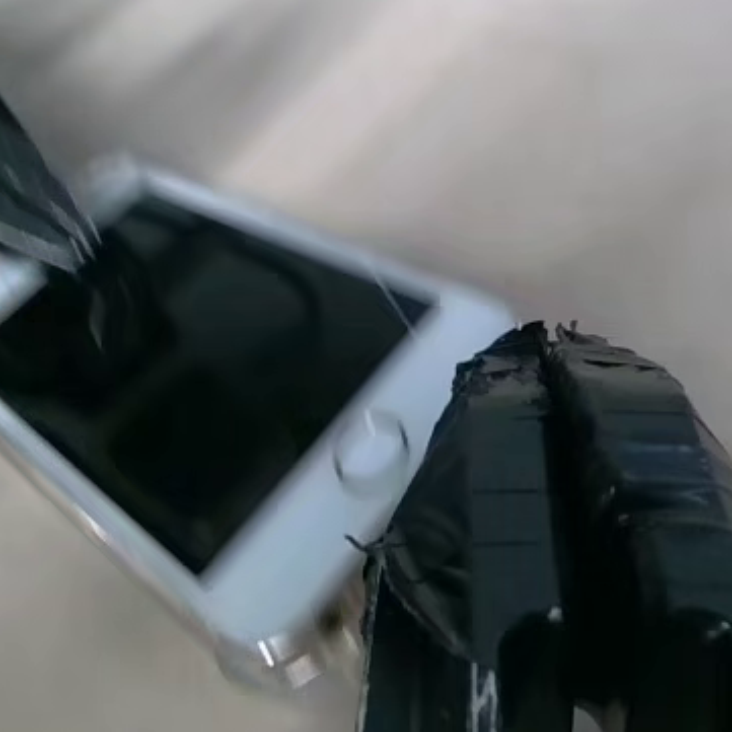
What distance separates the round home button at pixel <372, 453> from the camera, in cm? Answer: 10.6 centimeters
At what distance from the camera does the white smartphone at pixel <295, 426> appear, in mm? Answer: 112 millimeters
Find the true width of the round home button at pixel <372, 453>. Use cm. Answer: 1.0 centimeters
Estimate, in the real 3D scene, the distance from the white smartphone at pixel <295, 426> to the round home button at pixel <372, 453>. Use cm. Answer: 1.3 centimeters
